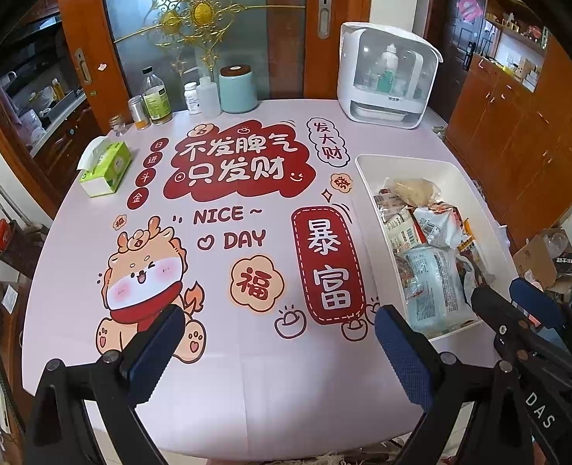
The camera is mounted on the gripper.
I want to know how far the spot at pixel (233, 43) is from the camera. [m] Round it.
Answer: Approximately 0.55 m.
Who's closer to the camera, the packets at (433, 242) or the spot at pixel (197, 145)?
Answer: The packets at (433, 242).
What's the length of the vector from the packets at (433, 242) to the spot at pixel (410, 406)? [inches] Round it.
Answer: Approximately 10 in.
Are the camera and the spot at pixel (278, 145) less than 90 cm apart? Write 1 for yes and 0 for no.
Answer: 1
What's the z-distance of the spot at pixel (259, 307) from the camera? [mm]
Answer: Approximately 328 mm.
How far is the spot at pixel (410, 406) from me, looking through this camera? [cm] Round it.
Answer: Approximately 24 cm.
